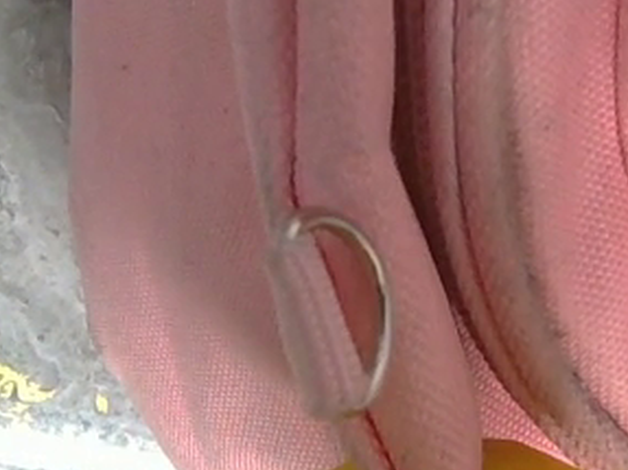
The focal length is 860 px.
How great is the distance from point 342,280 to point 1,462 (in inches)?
5.29

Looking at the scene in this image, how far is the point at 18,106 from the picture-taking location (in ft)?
0.53

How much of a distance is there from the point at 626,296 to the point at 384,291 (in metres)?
0.03

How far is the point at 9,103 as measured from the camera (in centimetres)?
16.2

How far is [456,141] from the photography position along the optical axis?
3.12 inches

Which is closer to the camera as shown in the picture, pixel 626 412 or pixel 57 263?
pixel 626 412

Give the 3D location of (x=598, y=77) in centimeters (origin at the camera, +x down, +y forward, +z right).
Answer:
(-1.5, 7.9, 2.7)

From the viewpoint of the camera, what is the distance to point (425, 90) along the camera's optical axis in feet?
0.26

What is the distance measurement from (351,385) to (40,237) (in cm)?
11.4

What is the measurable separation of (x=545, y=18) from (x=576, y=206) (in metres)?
0.02

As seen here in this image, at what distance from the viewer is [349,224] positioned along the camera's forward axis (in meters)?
0.07

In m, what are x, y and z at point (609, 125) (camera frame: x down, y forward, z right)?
(-0.011, 0.081, 0.029)

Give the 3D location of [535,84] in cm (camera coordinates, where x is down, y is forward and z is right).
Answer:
(-1.4, 7.7, 2.0)

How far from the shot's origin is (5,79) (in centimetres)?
16.0

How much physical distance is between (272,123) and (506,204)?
0.076 ft

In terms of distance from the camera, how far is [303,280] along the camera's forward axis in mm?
74

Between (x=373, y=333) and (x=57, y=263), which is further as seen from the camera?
(x=57, y=263)

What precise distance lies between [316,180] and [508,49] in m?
0.02

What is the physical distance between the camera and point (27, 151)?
16.6 cm

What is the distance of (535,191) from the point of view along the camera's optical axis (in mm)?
80
